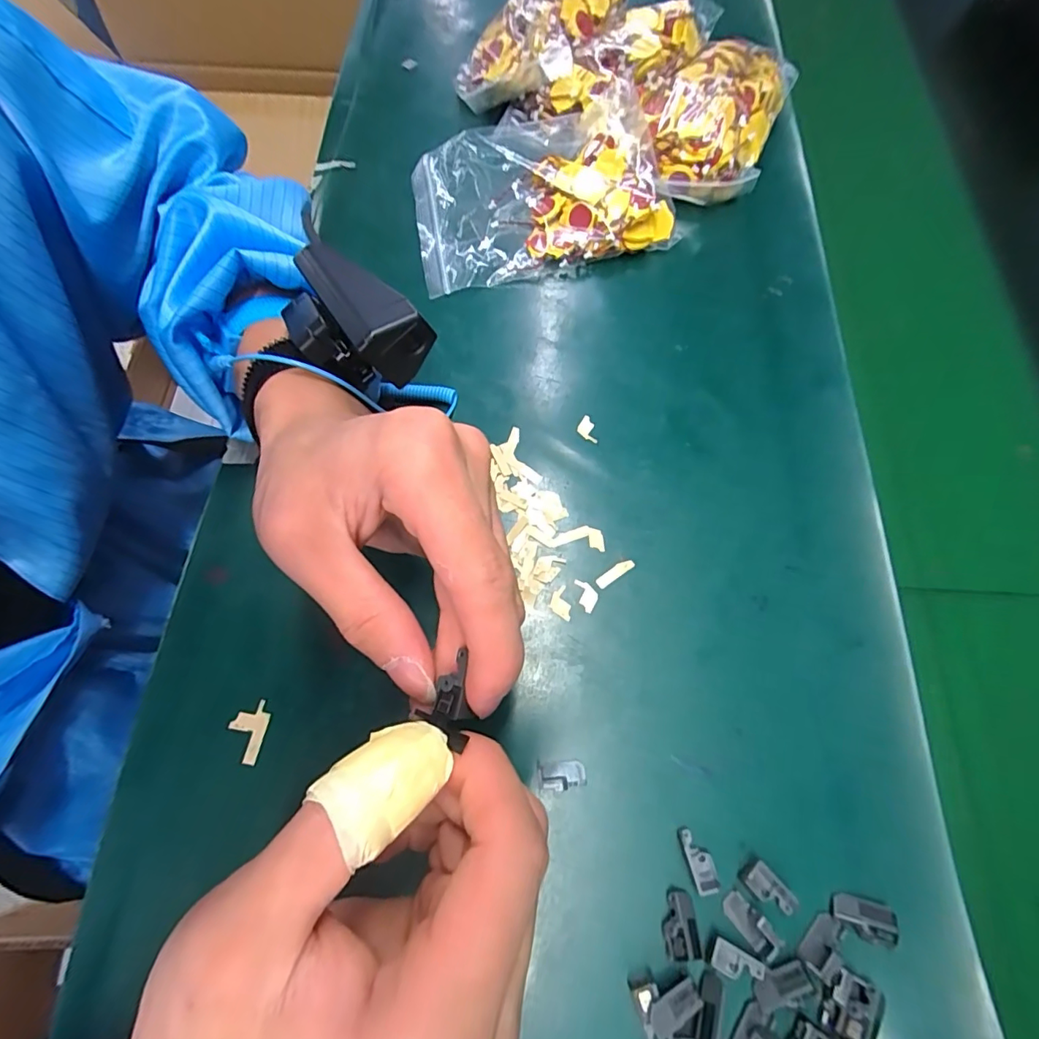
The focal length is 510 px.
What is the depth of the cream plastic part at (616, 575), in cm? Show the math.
Edge pixels: (596, 586), (632, 560)
Real span ≈ 2.3 cm
Apparent span = √((632 − 596)² + (586 − 560)²) = 44 px
Distance = focal length × real span / apparent span = 510 × 2.3 / 44 = 26.7 cm
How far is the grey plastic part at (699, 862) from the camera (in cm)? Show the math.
Edge pixels: (684, 826), (710, 896)
Real span ≈ 3.1 cm
Apparent span = √((710 − 684)² + (896 − 826)²) = 75 px
Distance = focal length × real span / apparent span = 510 × 3.1 / 75 = 21.1 cm
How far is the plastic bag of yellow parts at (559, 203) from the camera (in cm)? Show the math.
Edge pixels: (416, 219), (655, 161)
Real span ≈ 16.6 cm
Apparent span = √((655 − 416)² + (219 − 161)²) = 246 px
Distance = focal length × real span / apparent span = 510 × 16.6 / 246 = 34.4 cm
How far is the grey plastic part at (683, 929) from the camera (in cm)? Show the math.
Edge pixels: (671, 886), (685, 962)
Real span ≈ 3.1 cm
Apparent span = √((685 − 671)² + (962 − 886)²) = 77 px
Distance = focal length × real span / apparent span = 510 × 3.1 / 77 = 20.5 cm
